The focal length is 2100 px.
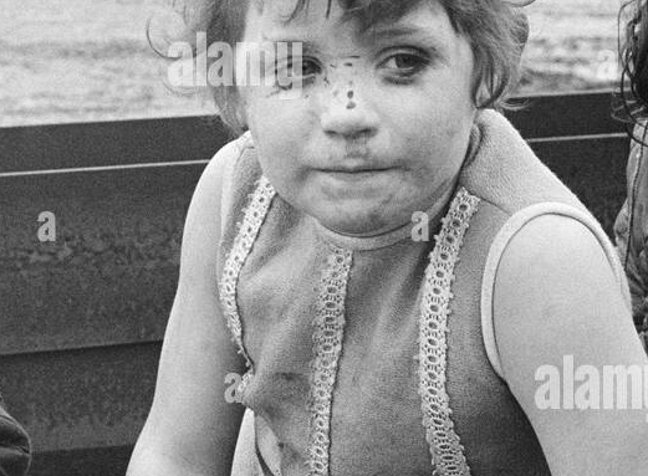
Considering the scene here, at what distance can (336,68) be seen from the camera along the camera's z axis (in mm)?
2000

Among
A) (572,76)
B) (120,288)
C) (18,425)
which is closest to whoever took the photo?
(18,425)

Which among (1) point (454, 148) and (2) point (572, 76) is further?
(2) point (572, 76)

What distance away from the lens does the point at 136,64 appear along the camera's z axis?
9.39 meters

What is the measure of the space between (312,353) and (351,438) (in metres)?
0.09

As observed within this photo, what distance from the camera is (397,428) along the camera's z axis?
2084 mm

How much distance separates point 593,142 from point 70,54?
6.44 metres

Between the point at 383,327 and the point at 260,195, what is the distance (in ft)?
0.69

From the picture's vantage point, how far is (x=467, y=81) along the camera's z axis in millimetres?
2047

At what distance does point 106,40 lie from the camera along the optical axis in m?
9.89

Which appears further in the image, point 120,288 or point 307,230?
point 120,288

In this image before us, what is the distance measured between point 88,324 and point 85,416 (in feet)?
0.43

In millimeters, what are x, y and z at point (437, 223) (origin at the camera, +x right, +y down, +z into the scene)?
(111, -15, 2081)

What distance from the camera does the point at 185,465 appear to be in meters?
2.23

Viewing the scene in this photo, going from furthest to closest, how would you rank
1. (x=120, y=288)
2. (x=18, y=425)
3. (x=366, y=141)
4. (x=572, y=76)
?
(x=572, y=76), (x=120, y=288), (x=18, y=425), (x=366, y=141)

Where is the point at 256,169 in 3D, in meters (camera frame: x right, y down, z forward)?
(-0.07, -0.07, 2.21)

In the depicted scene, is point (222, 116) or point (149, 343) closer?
point (222, 116)

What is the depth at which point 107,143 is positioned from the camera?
10.1ft

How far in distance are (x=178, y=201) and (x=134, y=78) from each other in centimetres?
610

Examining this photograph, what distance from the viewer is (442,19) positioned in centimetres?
202

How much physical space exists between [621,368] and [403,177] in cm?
27

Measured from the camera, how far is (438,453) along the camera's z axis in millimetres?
2076

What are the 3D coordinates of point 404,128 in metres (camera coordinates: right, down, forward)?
(0.08, -0.10, 1.99)
